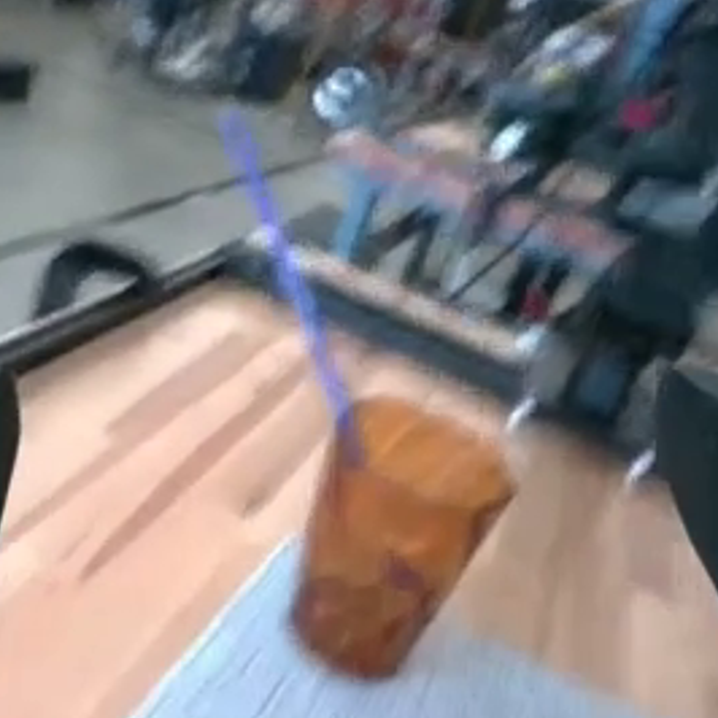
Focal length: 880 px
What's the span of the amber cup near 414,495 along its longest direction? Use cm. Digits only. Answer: 13.6
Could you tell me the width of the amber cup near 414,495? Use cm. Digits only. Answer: 7.7
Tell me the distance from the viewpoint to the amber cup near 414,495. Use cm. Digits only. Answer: 38.7
